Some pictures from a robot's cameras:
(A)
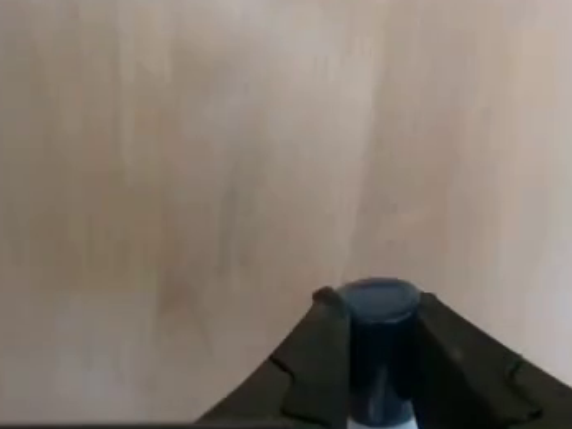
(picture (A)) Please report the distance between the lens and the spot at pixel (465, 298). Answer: 0.145 meters
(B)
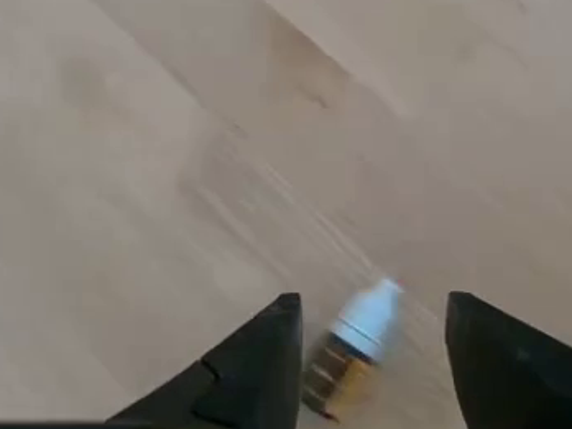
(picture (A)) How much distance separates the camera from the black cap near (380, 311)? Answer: 0.091 meters
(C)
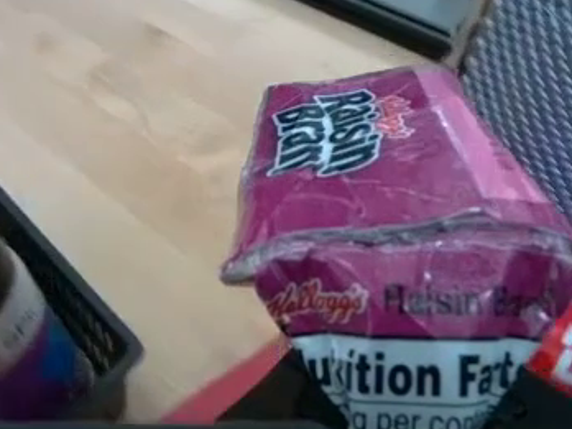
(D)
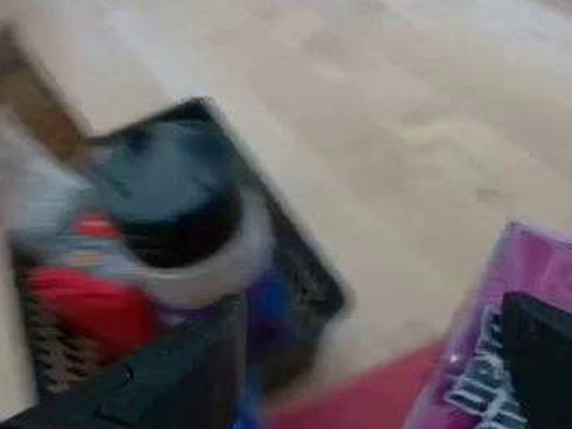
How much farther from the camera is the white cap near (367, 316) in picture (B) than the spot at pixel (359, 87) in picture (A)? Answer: 0.055 meters
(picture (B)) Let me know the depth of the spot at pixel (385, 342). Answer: 0.180 meters
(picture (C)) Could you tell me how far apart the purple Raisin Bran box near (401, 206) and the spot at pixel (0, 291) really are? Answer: 0.136 meters
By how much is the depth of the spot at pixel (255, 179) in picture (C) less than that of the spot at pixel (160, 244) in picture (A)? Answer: 0.023 meters
